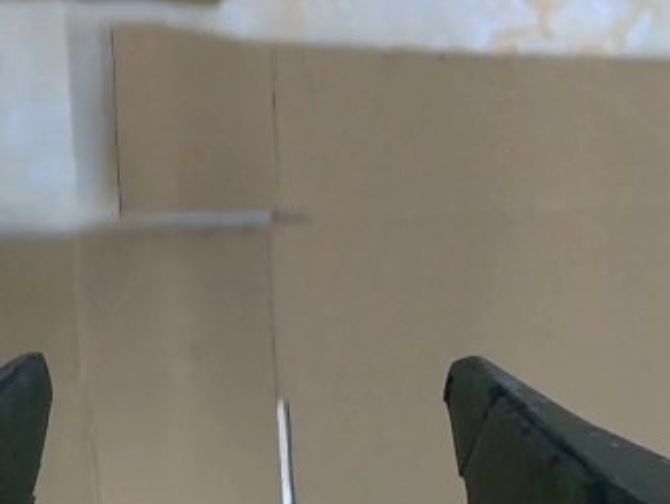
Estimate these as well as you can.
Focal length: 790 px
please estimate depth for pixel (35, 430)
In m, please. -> It's roughly 0.136 m from the lens.
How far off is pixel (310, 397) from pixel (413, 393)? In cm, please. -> Approximately 4.0 cm.
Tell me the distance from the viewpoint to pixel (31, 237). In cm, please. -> 23.2 cm from the camera.
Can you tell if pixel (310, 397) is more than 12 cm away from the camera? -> Yep
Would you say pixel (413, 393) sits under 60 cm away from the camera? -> Yep
